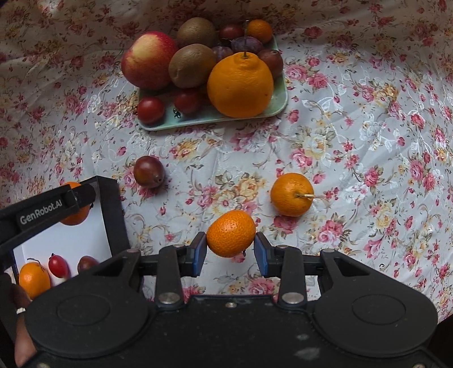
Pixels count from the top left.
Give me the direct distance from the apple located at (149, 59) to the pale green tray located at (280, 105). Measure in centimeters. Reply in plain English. Taking depth into account, the apple located at (149, 59) and the pale green tray located at (280, 105) are 15 cm apart.
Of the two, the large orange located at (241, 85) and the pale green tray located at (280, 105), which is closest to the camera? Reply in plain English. Checking the large orange located at (241, 85) against the pale green tray located at (280, 105), the one with less depth is the large orange.
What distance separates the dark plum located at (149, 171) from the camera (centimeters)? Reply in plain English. The distance between the lens and the dark plum located at (149, 171) is 21 cm.
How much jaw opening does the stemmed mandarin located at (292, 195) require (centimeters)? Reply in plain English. The span of the stemmed mandarin located at (292, 195) from edge to edge is 4 cm.
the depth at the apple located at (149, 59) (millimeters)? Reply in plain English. The z-distance from the camera to the apple located at (149, 59) is 181 mm.
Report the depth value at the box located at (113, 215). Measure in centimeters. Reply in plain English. Measured from the camera, the box located at (113, 215) is 21 cm away.
